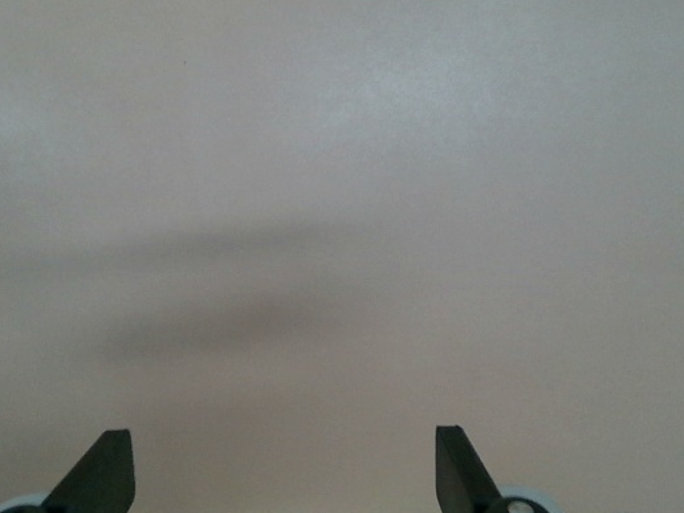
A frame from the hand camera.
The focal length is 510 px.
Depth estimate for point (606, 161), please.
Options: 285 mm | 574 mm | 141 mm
574 mm
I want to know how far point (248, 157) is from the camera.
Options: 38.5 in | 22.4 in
22.4 in
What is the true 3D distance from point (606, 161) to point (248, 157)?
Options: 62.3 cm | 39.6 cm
39.6 cm
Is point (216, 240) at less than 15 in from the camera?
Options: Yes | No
No
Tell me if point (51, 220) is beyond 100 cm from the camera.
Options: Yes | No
No
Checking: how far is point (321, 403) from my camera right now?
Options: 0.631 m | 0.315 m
0.631 m
